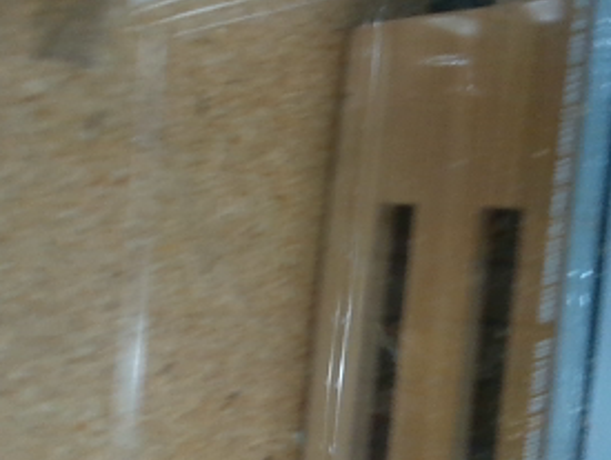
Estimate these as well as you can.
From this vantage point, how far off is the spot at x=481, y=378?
Approximately 14.6 centimeters.

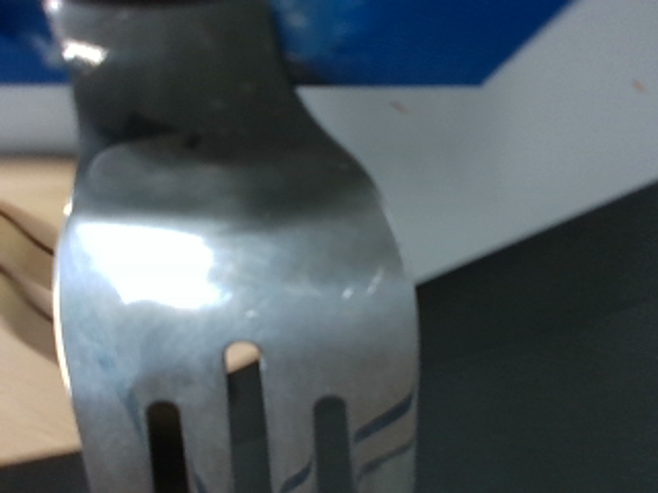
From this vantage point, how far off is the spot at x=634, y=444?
Approximately 31.7 centimeters.

